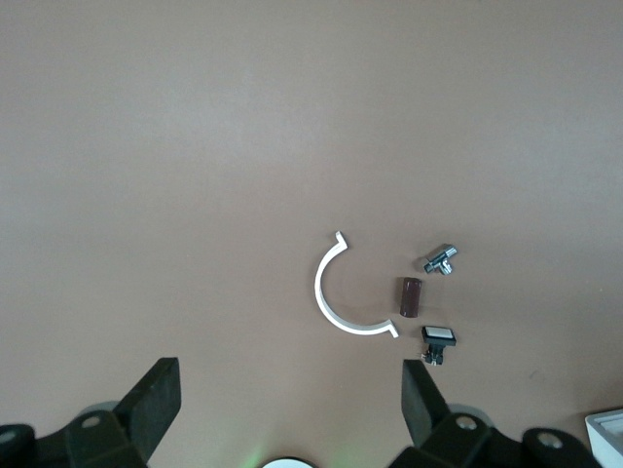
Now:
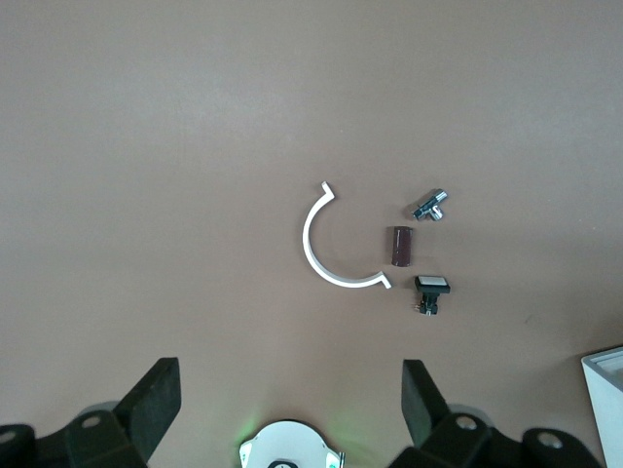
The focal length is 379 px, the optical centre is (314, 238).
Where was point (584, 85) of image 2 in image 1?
[594, 153]
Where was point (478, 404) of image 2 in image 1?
hidden
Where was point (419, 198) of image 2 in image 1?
[429, 252]
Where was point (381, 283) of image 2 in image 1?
[388, 332]
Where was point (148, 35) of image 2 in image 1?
[178, 86]
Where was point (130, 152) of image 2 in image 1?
[155, 193]
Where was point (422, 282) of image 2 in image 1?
[429, 333]
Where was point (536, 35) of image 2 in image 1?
[549, 104]
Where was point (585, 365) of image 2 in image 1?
[589, 424]
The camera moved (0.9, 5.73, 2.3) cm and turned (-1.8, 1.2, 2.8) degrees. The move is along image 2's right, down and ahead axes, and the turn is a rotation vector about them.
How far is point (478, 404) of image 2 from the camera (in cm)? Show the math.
In image 1: hidden, so can't triangulate
Depth ≈ 66.9 cm
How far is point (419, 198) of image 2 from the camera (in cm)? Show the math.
In image 1: (429, 252)
Lens distortion: small
With the camera's turn undone = (429, 252) rotated by (1.8, -1.2, -2.8) degrees = (421, 235)
Shift in y = 235 − 198 = 37 px
Pixels from centre = 235 − 238 = -3 px
Depth = (focal length × move down − pixels from centre × move ahead) ÷ shift = (379 × 5.73 − (-3) × 2.3) ÷ 37 = (2171.67 − (-6.9)) ÷ 37 = 2178.57 ÷ 37 = 58.9 cm
